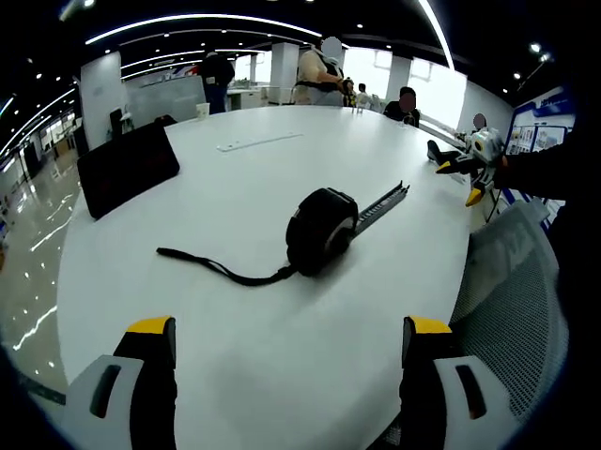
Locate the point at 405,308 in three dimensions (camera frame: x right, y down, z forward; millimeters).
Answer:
(130, 96, 197)

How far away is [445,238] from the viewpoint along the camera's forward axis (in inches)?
11.94

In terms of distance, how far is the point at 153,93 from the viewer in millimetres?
684

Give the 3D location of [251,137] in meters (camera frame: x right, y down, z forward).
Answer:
(-0.146, -0.296, 0.584)

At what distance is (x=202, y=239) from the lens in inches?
9.85

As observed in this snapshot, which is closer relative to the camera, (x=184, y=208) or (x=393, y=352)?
(x=393, y=352)

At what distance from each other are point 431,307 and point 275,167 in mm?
396

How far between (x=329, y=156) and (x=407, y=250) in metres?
0.34

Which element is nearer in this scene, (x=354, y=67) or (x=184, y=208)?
(x=184, y=208)

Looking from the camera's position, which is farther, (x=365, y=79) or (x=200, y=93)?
(x=365, y=79)

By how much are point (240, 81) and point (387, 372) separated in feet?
19.52

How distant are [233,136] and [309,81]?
1.18 metres

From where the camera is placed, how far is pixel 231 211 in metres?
0.30

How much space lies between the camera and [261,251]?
0.25 meters

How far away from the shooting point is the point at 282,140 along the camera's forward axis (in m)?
0.57

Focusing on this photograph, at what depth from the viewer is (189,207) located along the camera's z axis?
29.6 cm

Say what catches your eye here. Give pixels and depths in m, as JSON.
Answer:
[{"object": "case", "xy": [322, 231], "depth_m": 0.182}]

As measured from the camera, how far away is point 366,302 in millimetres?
203
